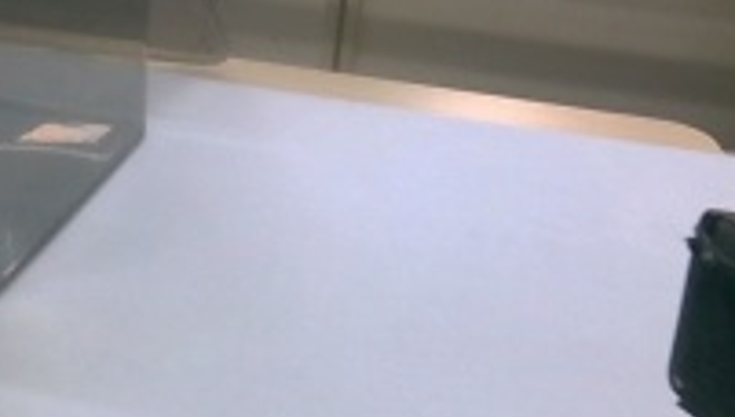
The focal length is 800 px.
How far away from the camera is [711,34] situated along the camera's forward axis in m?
1.501

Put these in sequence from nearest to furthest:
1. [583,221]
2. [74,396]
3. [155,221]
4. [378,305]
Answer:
[74,396], [378,305], [155,221], [583,221]

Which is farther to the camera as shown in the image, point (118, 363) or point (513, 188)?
point (513, 188)

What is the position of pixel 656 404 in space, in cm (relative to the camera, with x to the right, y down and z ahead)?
(8.0, 5.5, 24.7)

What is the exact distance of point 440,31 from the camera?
5.060ft

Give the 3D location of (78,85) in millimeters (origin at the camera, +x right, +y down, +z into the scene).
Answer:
(-102, -44, 269)

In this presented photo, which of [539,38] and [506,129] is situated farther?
[539,38]

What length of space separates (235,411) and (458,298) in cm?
9.4

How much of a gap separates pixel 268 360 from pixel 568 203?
0.550 ft

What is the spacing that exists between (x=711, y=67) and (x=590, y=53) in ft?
0.657

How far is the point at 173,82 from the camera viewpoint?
420 millimetres

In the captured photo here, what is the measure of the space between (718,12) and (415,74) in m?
0.517

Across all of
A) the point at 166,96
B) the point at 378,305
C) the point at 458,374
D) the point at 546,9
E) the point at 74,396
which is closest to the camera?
the point at 74,396

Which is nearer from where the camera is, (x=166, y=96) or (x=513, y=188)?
(x=513, y=188)

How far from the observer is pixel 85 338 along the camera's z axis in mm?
231

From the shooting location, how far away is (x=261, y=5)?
1.518 metres

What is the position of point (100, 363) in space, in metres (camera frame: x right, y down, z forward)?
(-0.078, 0.046, 0.223)

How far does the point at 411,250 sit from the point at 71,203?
0.128 metres

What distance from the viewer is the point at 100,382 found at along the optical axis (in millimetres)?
216

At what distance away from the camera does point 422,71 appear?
62.40 inches

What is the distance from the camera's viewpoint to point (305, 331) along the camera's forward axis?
0.252 metres

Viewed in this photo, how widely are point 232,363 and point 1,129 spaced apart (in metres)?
0.098

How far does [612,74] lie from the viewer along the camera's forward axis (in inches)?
61.10
